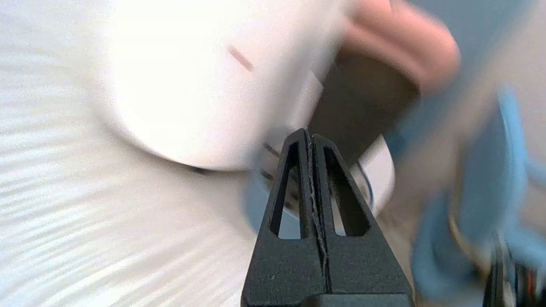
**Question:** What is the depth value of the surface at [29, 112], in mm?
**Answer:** 326 mm

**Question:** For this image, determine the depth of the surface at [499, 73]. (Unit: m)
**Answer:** 0.991 m

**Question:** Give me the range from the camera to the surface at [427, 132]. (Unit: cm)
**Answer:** 118.1 cm

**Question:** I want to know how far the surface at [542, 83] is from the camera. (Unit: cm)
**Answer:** 94.5 cm

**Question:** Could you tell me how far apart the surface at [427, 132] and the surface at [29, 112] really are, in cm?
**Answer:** 117.9 cm

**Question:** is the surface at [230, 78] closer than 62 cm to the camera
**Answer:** Yep

